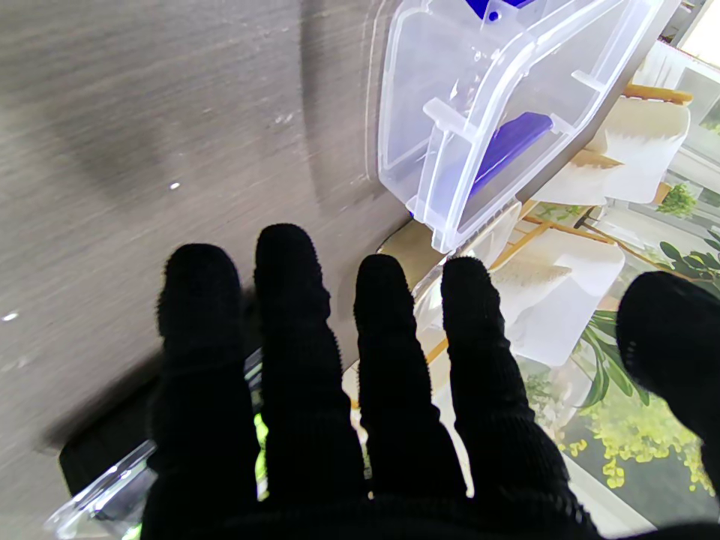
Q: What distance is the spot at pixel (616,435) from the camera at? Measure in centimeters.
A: It's about 45.5 cm away.
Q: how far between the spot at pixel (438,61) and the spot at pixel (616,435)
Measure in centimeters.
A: Just about 47.4 cm.
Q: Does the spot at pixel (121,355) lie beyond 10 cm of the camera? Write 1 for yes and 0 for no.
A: 1
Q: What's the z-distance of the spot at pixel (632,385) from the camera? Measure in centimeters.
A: 48.9 cm, roughly.
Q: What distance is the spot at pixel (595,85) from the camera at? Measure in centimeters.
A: The depth is 32.7 cm.
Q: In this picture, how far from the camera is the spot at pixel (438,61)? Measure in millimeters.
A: 187 mm, roughly.
